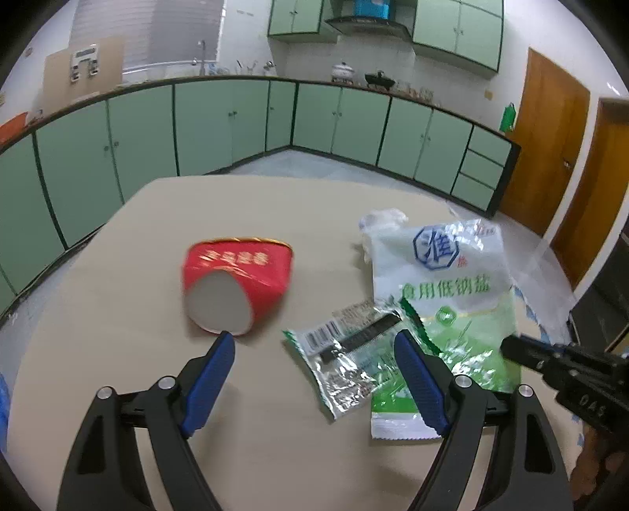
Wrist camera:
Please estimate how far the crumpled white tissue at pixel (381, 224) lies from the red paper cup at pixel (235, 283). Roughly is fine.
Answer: about 139 millimetres
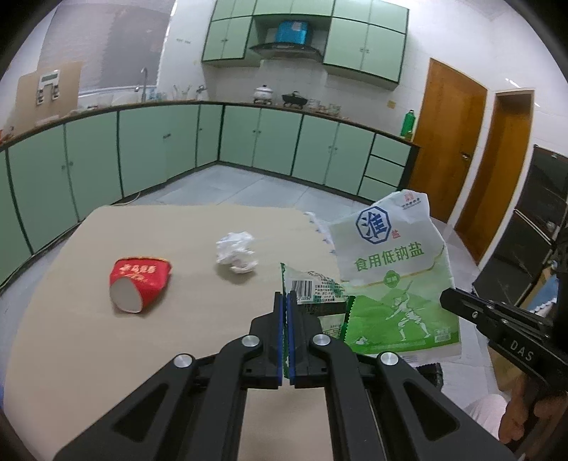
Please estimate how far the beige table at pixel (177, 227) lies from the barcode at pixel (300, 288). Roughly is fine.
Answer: about 334 millimetres
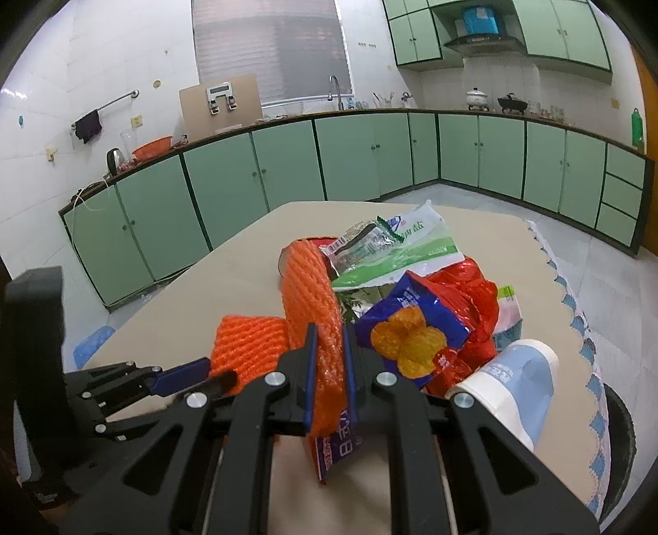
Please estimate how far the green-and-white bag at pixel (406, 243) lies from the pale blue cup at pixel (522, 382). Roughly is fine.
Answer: about 186 millimetres
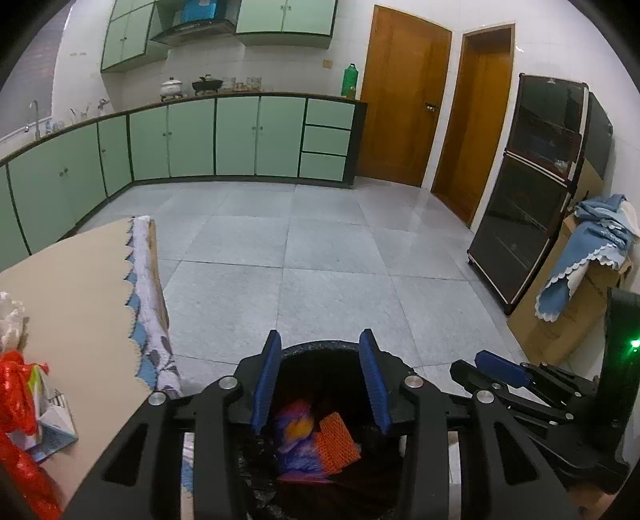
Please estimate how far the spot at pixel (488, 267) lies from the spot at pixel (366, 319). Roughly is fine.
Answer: about 780 millimetres
